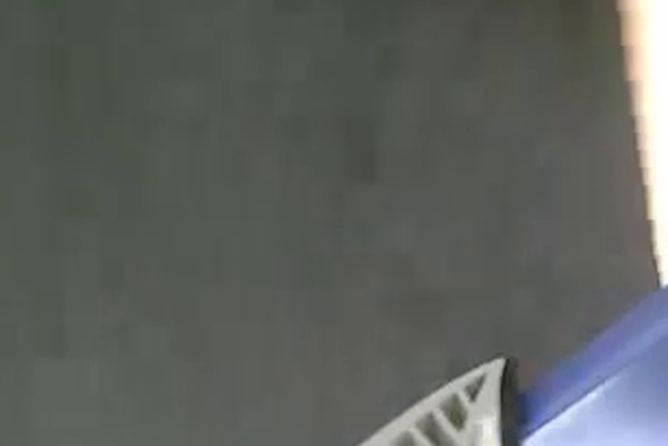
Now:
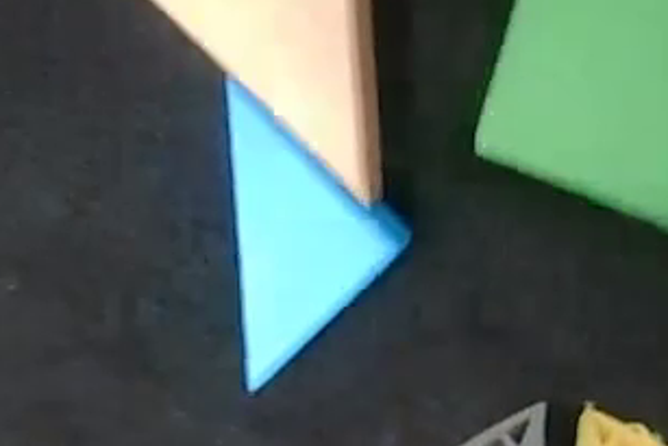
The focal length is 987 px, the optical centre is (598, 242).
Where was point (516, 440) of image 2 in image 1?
on the gripper
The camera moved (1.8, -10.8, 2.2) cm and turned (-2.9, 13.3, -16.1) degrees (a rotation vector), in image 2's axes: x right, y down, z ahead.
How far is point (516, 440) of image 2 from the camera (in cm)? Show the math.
Same point in image 1: it moves with the camera, so can't triangulate
Depth by eye ≈ 11.8 cm
